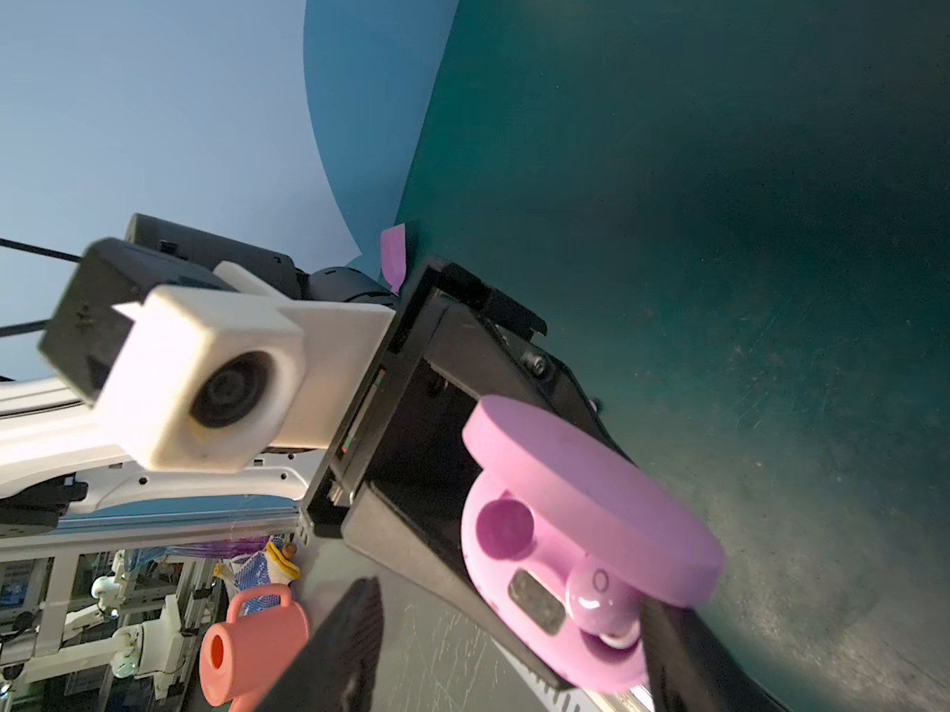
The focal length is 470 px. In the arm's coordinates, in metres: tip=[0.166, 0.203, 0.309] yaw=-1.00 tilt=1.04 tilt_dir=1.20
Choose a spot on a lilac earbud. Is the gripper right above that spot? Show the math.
Lilac earbud: at (603, 599)
Going straight down, the gripper lands at: (554, 584)
Offset right in the image ≈ 0.013 m
Offset up in the image ≈ -0.001 m
Image right, in the arm's axes = (cos(yaw), sin(yaw)) = (cos(-1.00), sin(-1.00)) = (0.540, -0.841)
Image up, in the arm's axes = (-sin(yaw), cos(yaw)) = (0.841, 0.540)
Move = offset right × image right + offset up × image up = 0.013 × (0.540, -0.841) + (-0.001) × (0.841, 0.540) = (0.006, -0.011) m
Target = tip + move = (0.166, 0.203) + (0.006, -0.011) = (0.172, 0.192) m
Distance to move = √(0.006² + (-0.011)²) = 0.013 m
Lined up (within 0.02 m)? 0.013 < 0.02, so yes
